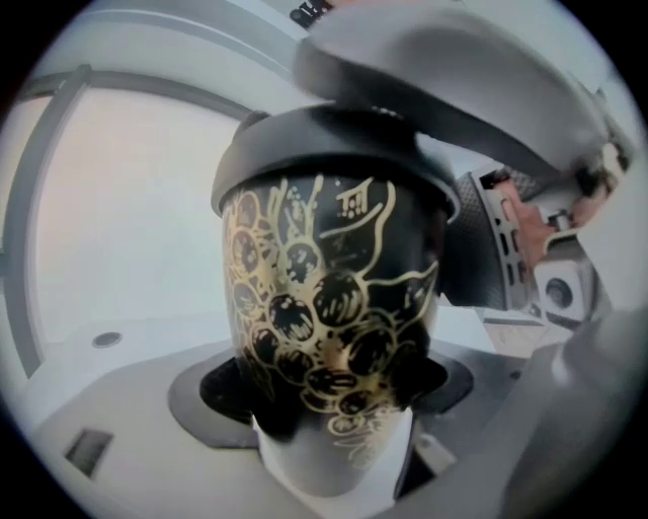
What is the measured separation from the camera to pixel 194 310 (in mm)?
555

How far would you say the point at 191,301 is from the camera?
54.9 cm

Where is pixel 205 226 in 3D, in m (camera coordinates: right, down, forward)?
(-0.570, -0.162, 0.598)

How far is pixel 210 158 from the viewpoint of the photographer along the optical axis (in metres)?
0.576

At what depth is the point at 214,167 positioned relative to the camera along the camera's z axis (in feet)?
1.969

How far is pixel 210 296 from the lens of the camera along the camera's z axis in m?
0.618

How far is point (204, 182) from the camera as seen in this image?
57.3 centimetres

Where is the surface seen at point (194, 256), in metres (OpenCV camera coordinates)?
(-0.596, -0.018, 0.566)

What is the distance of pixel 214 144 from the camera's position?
22.70 inches

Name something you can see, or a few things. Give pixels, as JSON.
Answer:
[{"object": "black travel cup", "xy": [325, 304]}]

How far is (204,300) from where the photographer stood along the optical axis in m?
0.595
